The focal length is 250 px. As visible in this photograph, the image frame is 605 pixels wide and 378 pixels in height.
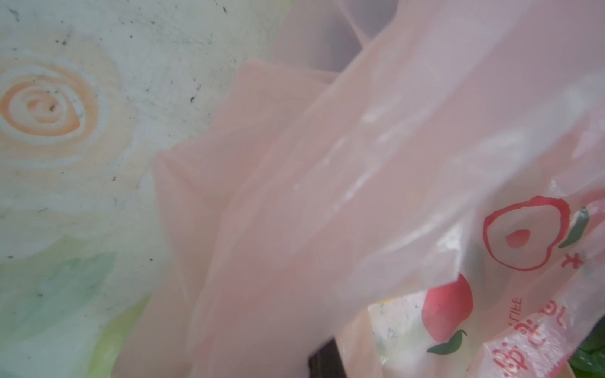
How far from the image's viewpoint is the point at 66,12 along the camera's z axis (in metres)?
0.118

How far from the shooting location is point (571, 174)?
0.572 ft

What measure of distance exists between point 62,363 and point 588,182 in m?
0.315

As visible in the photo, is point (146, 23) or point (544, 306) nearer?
point (146, 23)

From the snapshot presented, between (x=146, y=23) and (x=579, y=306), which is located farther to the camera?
(x=579, y=306)

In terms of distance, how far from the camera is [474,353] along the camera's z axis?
187 mm

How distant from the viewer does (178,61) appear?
0.136m

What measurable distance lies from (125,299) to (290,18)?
17.8cm

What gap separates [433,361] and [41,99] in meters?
0.275

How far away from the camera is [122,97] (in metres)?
0.125

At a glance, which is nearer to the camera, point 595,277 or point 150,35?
point 150,35

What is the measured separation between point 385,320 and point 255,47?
19.0cm

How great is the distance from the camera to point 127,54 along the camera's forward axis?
0.416 ft

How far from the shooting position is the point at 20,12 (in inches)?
4.38

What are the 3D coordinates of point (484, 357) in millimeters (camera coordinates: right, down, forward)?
(121, 104, 169)

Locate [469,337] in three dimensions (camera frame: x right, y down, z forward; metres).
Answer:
(0.131, 0.107, 0.197)

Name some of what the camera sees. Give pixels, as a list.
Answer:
- bag [387,152]

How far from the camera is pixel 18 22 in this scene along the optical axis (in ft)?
0.364
